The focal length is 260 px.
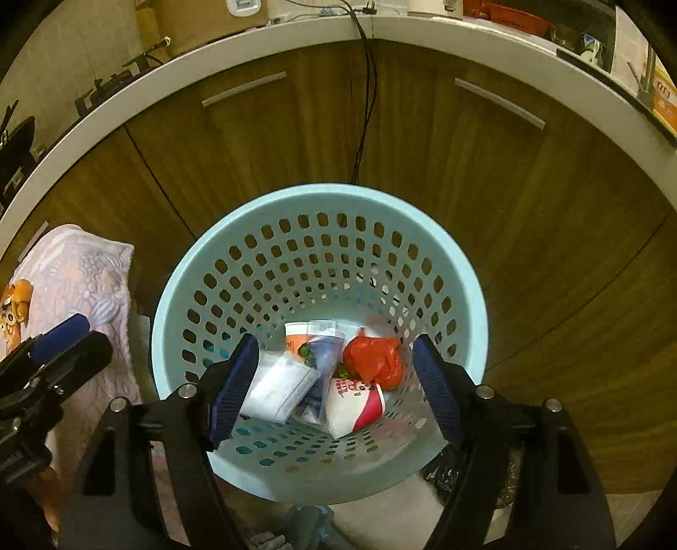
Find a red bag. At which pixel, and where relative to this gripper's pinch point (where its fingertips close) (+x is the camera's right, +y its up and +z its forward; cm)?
[375, 360], offset (4.6, -7.3, 19.2)

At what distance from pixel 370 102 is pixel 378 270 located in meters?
0.357

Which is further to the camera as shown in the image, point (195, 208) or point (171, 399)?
point (195, 208)

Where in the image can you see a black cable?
(368, 105)

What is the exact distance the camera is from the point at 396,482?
0.371 ft

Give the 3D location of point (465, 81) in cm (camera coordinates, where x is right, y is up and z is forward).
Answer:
(17.4, 26.6, 25.0)

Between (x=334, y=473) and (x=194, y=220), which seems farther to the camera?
(x=194, y=220)

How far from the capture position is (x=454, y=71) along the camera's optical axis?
254 millimetres

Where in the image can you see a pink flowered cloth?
(85, 275)

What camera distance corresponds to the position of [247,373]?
0.099 meters

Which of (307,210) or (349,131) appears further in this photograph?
(349,131)

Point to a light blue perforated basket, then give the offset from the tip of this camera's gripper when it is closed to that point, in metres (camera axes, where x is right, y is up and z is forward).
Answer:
(321, 236), offset (-0.020, 0.081, 0.163)

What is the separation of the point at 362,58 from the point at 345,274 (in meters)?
0.396

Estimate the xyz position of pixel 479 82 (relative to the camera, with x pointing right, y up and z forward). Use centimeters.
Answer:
(18.5, 25.3, 23.2)

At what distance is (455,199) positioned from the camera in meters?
0.417

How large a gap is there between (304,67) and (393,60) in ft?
0.508

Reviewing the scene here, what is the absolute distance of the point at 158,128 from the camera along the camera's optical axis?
28.8 centimetres

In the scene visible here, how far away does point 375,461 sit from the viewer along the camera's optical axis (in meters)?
0.140

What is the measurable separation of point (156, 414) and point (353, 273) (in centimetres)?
29.0

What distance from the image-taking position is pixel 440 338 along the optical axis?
0.224 m

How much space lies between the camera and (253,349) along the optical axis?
0.107 meters

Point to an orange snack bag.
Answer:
(13, 313)
